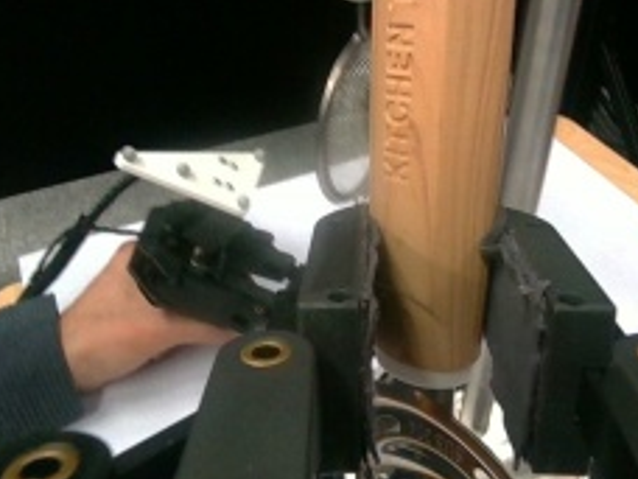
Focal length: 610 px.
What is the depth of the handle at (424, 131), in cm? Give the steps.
Physical size ≈ 2.0 cm
Opposite edges: (371, 129), (503, 135)
Size in the image = √((503 − 371)² + (135 − 129)²) = 132 px
Distance = focal length × physical size / size in the image = 610 × 2.0 / 132 = 9.2 cm
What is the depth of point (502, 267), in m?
0.093
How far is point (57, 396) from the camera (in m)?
0.364
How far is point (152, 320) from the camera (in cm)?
36.8
